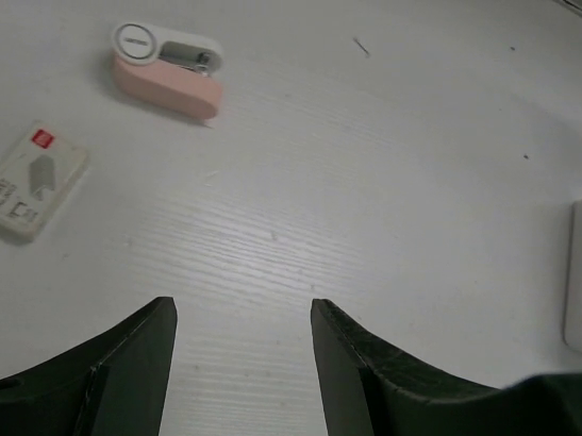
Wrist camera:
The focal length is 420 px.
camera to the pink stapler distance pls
23.1 cm
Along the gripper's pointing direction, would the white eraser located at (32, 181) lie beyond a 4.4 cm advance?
yes
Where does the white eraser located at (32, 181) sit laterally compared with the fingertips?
left 10.5 cm
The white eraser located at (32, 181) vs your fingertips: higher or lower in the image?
higher
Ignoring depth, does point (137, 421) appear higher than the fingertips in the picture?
no
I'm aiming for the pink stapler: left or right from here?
left
